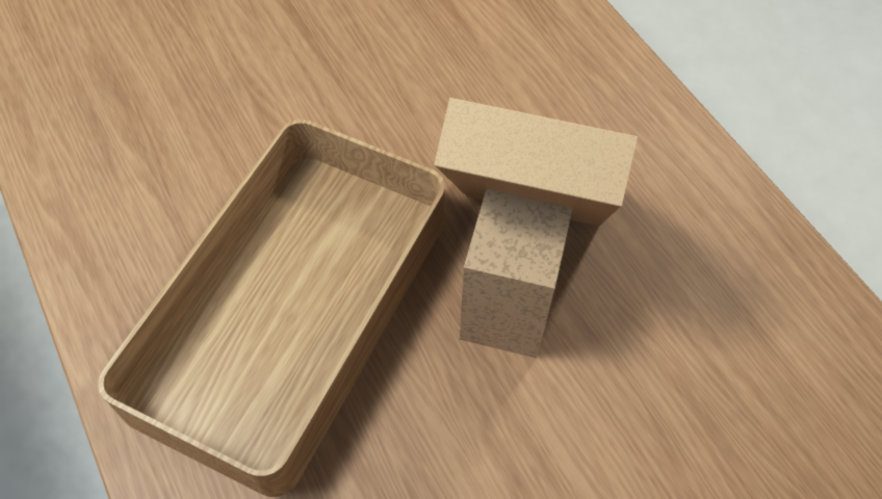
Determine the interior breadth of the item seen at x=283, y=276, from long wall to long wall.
15 centimetres

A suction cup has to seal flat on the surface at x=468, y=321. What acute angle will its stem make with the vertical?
90 degrees

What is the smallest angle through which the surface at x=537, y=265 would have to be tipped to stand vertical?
90 degrees

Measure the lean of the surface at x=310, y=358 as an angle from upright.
90 degrees

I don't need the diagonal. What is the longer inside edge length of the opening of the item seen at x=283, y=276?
28 centimetres

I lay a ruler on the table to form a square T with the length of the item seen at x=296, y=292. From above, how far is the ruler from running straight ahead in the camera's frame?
64 degrees

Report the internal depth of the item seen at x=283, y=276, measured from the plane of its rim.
5 centimetres

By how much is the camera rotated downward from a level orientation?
59 degrees

